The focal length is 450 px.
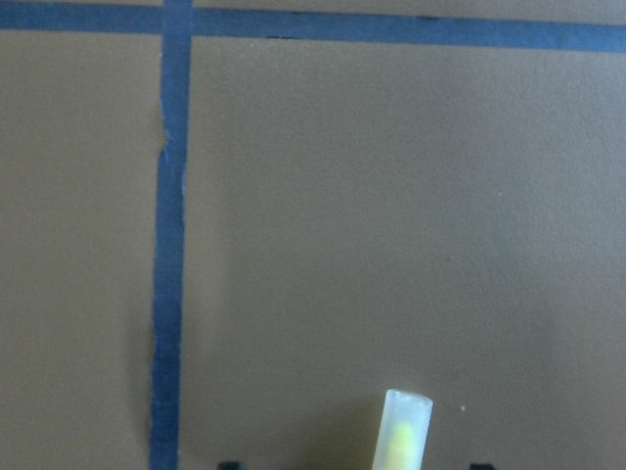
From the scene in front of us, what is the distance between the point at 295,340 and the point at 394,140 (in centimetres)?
7.9

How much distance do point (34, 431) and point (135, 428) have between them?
0.034 m

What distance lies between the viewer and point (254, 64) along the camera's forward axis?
6.30 inches

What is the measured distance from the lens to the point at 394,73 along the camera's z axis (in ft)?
0.534

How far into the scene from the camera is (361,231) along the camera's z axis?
160 millimetres

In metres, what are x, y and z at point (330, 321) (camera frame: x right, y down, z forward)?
(0.006, 0.031, 0.159)

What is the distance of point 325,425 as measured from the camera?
0.518 ft

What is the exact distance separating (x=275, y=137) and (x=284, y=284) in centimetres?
5.2

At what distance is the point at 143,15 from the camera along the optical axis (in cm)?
15.8

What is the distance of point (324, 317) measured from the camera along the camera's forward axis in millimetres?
159

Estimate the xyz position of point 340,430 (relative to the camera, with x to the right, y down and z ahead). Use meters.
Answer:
(0.009, 0.069, 0.158)

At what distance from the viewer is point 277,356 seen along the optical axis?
158mm

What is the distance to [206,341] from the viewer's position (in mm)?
156

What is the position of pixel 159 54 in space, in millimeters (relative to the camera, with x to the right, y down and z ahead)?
(-54, -63, 158)

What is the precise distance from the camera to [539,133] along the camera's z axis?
0.165 meters

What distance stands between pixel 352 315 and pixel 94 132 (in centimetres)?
11.0

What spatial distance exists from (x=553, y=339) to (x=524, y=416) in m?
0.029

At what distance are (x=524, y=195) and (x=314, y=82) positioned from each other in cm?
8.6
